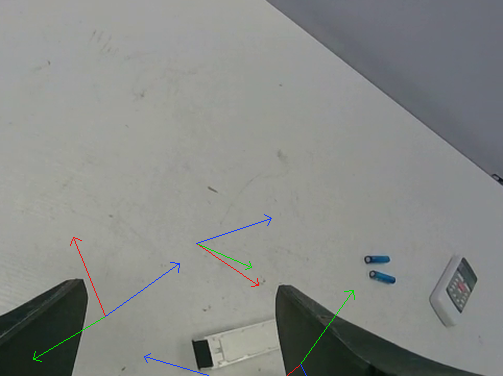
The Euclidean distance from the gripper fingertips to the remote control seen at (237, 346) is 0.241 meters.
